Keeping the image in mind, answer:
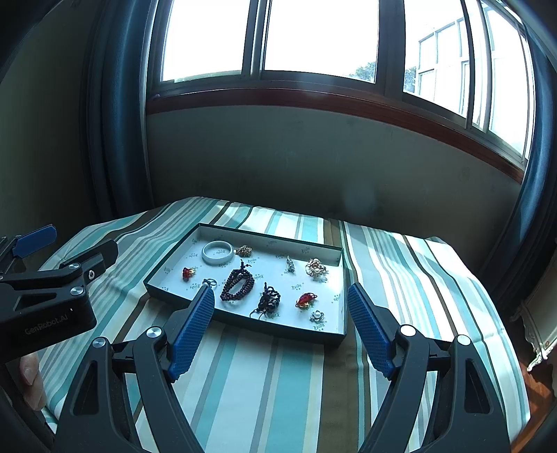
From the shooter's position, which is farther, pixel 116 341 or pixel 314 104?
pixel 314 104

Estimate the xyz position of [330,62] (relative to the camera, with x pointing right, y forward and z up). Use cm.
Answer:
(21.1, 69.1, 74.3)

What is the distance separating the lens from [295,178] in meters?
0.85

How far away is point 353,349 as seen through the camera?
0.27 m

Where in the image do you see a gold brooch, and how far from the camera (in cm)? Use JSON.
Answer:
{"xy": [316, 267], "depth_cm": 40.7}

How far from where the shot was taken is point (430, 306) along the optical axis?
341mm

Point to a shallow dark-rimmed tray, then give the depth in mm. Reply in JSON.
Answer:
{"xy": [279, 329], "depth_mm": 276}

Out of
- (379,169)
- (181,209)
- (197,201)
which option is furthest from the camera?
(379,169)

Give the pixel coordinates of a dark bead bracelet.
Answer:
[238, 284]

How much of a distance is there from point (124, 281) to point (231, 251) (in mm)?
242

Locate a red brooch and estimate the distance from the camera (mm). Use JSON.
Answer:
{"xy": [189, 273], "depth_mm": 368}

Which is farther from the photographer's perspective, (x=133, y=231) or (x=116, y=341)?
(x=133, y=231)

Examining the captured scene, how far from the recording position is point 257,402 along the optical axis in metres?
0.20

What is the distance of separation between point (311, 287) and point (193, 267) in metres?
0.23

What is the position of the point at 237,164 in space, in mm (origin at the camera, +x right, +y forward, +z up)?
(-187, 851, 290)

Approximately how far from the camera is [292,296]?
36.0 cm

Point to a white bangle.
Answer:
(218, 252)

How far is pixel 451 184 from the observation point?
2.351 feet

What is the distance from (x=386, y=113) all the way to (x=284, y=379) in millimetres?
856

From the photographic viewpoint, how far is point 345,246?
53.7 centimetres

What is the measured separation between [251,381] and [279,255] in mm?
274

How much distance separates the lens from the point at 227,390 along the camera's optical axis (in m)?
0.21
